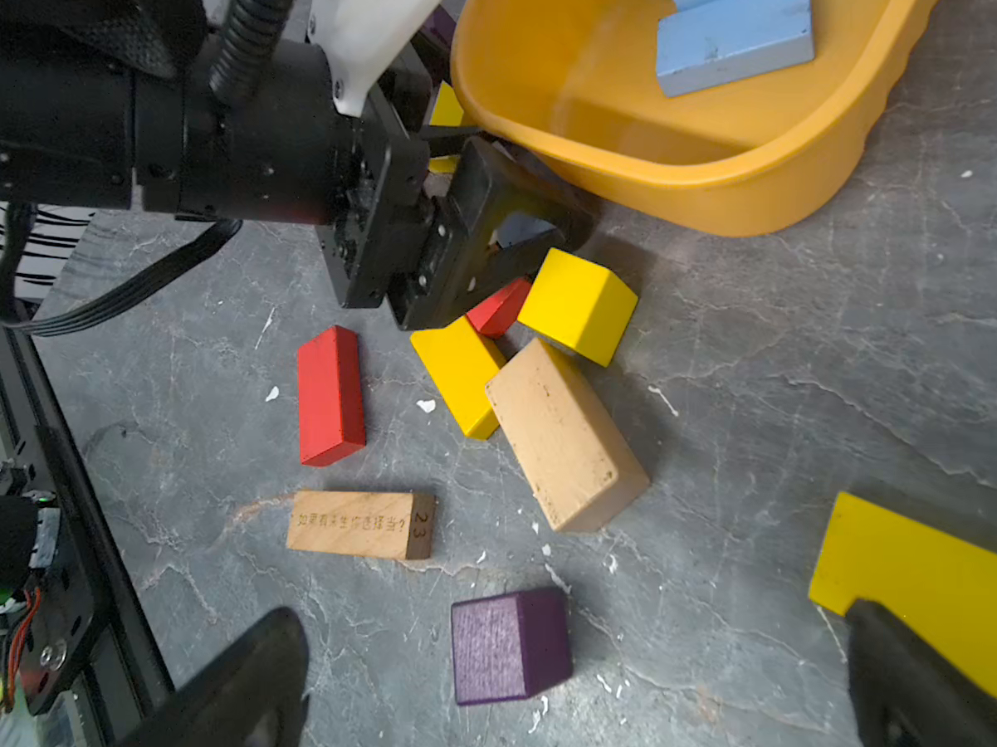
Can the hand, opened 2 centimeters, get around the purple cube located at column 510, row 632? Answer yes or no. no
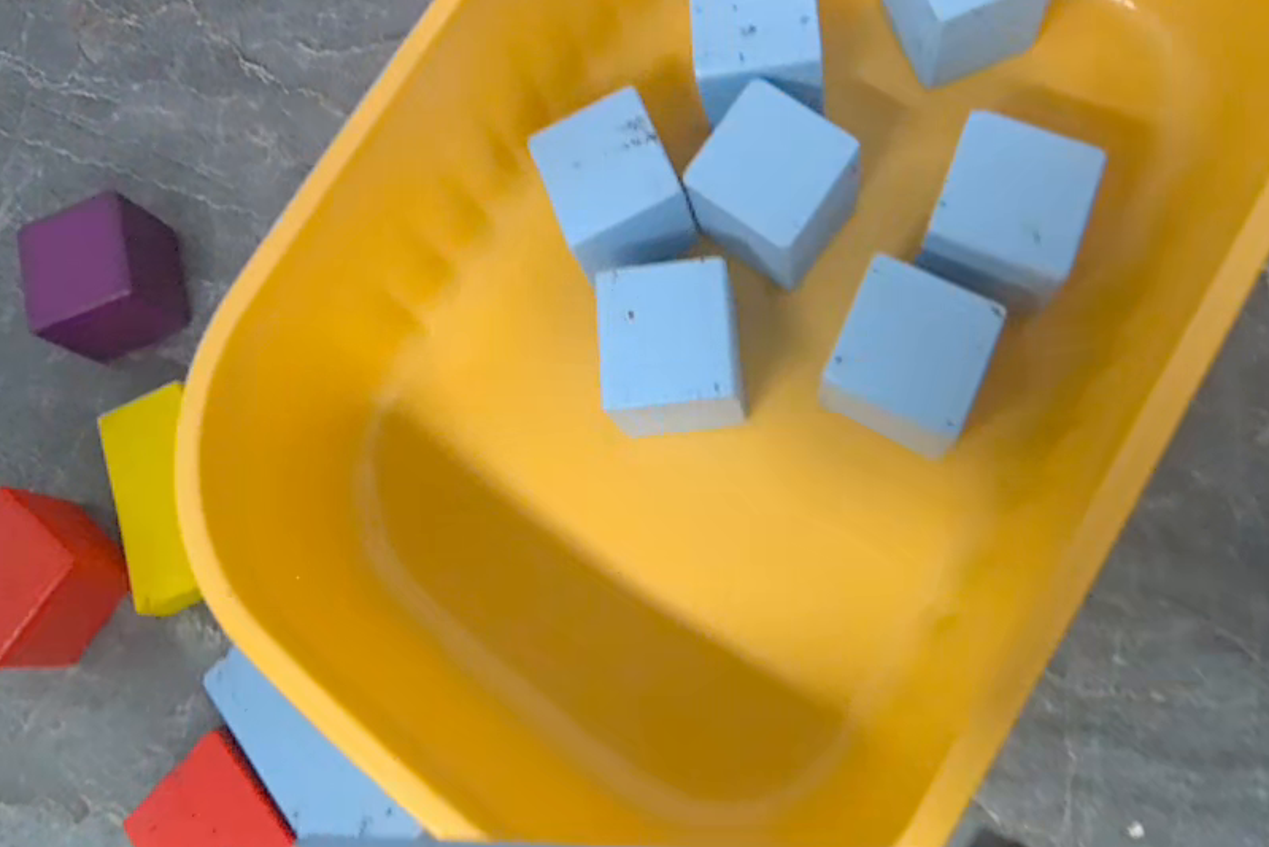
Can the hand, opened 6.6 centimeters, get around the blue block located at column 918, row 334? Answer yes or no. yes
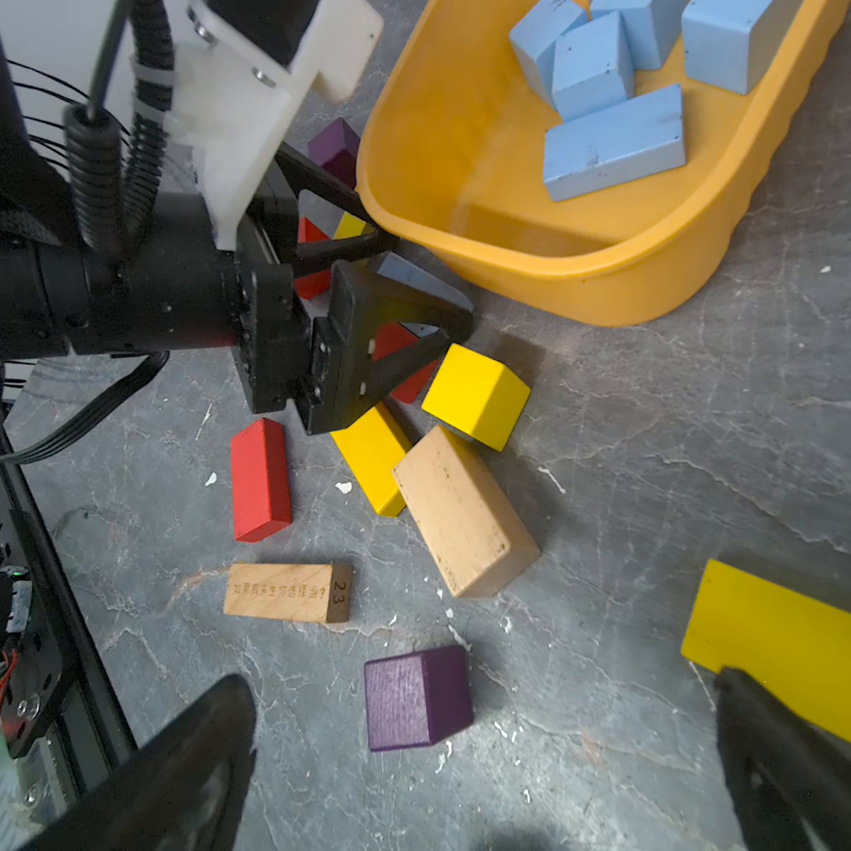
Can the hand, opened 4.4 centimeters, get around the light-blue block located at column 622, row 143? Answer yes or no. yes
